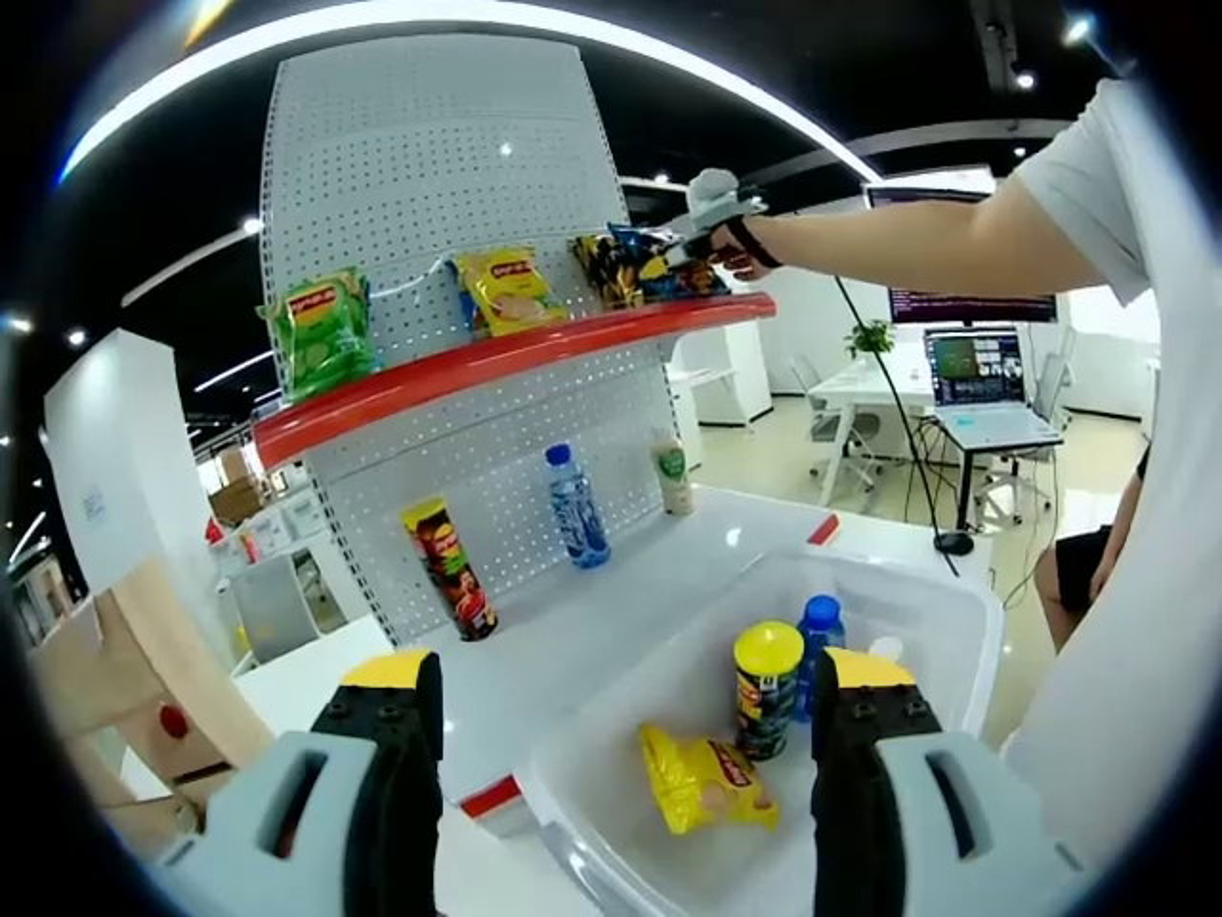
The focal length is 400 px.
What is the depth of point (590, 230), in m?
0.70
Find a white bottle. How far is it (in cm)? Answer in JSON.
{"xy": [669, 457], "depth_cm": 74.2}
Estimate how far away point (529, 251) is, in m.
0.55
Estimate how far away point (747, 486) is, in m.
3.00
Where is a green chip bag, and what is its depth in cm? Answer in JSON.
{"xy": [319, 323], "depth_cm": 28.8}
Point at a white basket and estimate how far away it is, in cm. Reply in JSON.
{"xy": [583, 782], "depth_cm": 29.0}
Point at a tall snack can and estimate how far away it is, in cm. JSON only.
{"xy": [426, 520], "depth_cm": 47.3}
